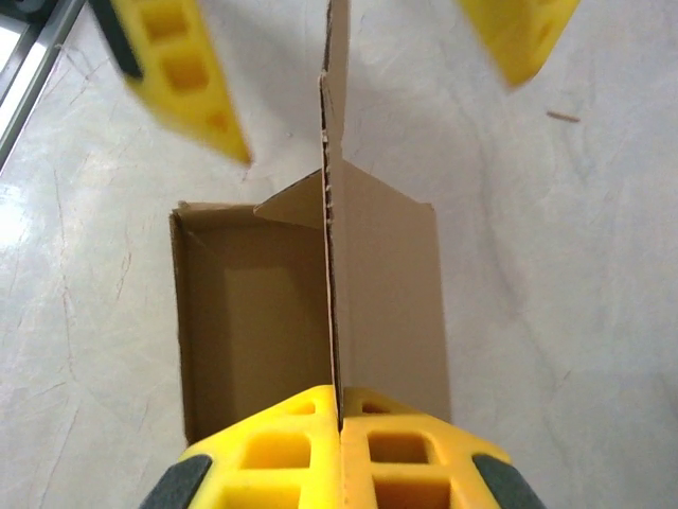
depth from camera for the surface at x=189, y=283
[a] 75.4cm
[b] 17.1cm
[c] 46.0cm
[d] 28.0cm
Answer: d
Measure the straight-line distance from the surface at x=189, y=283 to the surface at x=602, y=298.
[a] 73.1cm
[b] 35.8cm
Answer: b
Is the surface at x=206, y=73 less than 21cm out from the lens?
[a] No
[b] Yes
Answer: b
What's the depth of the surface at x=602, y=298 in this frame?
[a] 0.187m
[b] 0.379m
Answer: b
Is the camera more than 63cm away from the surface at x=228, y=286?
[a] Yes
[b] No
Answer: b
